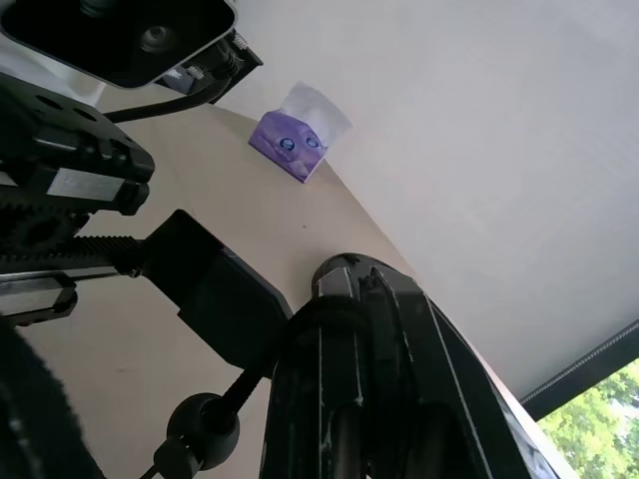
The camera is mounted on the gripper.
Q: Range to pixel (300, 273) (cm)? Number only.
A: 46.0
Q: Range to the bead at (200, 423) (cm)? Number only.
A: 9.6
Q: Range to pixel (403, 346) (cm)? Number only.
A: 6.3
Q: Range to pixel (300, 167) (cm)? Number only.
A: 63.1
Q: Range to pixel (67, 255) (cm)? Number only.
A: 11.2
